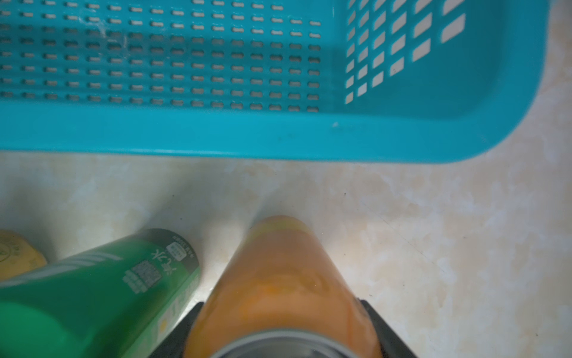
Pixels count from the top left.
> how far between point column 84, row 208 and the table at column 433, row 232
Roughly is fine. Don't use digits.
eleven inches
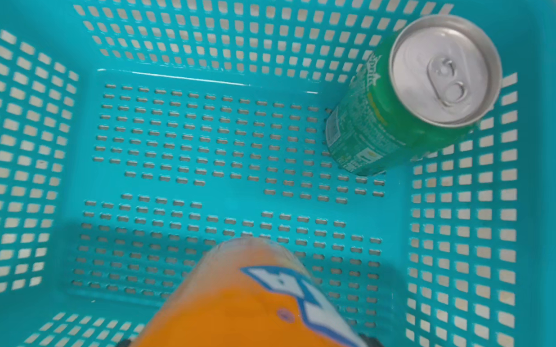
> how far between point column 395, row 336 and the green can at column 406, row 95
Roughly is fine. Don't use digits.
seven inches
